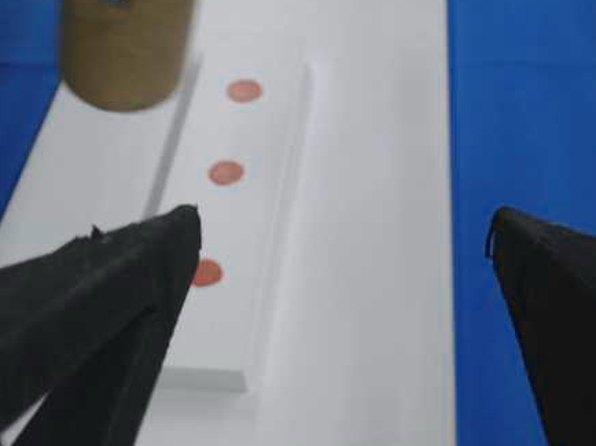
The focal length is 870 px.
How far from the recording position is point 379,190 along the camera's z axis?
1.475ft

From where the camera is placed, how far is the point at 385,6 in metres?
0.551

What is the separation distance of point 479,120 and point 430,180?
0.055m

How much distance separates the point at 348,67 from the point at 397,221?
12.2 cm

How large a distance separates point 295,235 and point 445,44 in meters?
0.171

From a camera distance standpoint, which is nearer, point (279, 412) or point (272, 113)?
point (279, 412)

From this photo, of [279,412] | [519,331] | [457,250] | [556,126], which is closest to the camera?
[519,331]

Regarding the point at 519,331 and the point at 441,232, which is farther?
the point at 441,232

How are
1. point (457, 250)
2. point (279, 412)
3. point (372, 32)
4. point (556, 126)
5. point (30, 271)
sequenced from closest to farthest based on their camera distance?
point (30, 271) → point (279, 412) → point (457, 250) → point (556, 126) → point (372, 32)

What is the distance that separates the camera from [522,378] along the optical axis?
1.229ft

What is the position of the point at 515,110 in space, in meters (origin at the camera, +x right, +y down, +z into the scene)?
(0.122, -0.063, 0.484)

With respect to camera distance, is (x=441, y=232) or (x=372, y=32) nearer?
(x=441, y=232)

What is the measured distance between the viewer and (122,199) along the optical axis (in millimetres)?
456

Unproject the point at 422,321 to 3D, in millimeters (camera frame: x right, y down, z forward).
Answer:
(56, 45, 395)

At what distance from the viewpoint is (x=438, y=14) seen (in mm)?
543

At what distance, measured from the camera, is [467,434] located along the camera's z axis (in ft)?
1.180

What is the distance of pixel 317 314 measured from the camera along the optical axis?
0.401 metres

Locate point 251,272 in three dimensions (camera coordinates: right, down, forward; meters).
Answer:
(-0.021, 0.022, 0.397)

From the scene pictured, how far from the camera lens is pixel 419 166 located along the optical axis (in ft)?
1.503

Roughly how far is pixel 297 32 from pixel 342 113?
0.079m

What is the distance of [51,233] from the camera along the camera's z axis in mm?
444

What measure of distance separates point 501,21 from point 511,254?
0.417 meters

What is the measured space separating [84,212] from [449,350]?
0.198 metres
